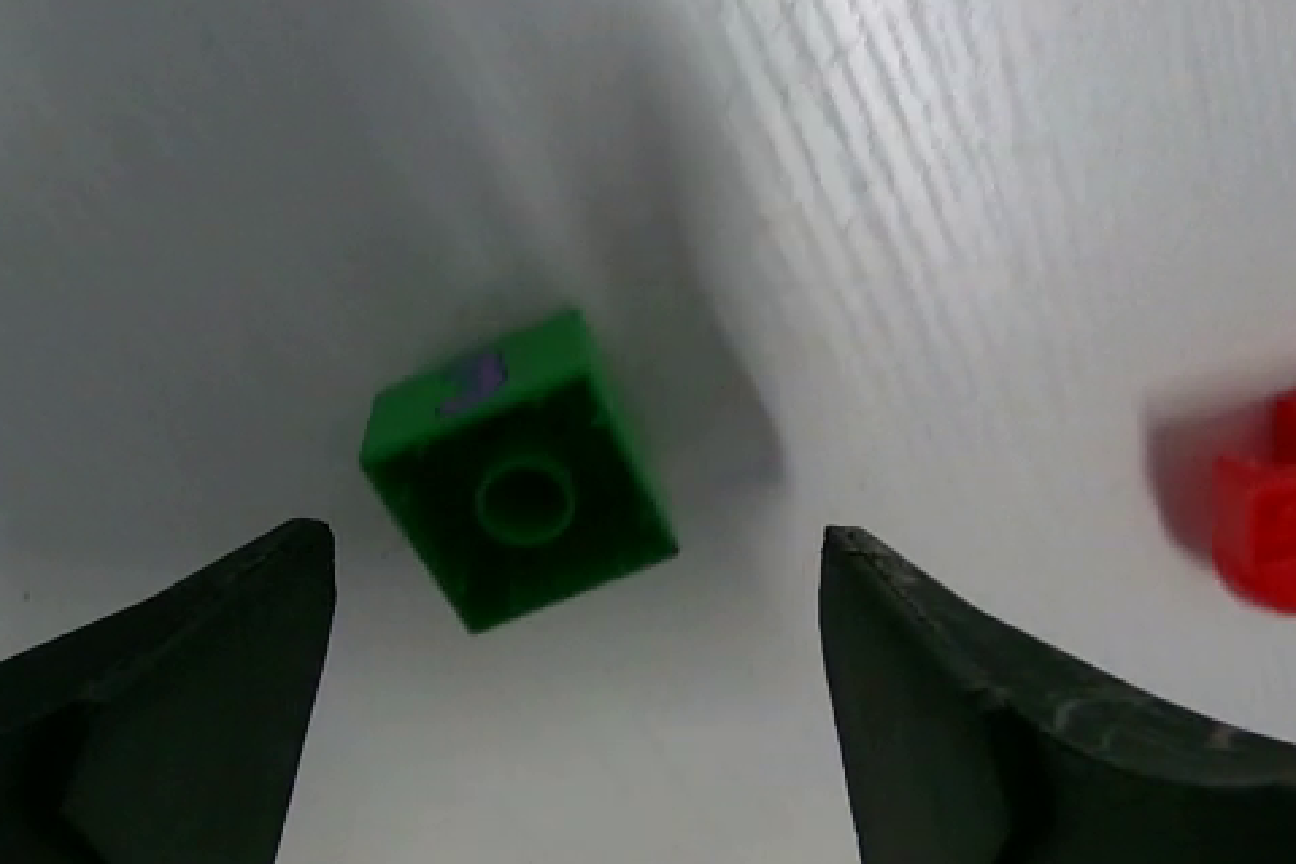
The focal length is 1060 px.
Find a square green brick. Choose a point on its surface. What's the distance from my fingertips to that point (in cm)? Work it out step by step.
Where the fingertips would meet: pixel (570, 548), depth ≈ 14.9 cm
Square green brick: pixel (500, 457), depth ≈ 13.6 cm
Forward = object depth - fingertip depth = 13.6 - 14.9 = -1.3 cm
Right of the fingertips ≈ -0.8 cm
Down from the fingertips ≈ -1.3 cm
Distance = √(forward² + right² + down²) = √((-1.3)² + (-0.8)² + (-1.3)²) = 2.0 cm
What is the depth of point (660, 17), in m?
0.133
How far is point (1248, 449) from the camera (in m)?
0.170
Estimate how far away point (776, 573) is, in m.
0.176
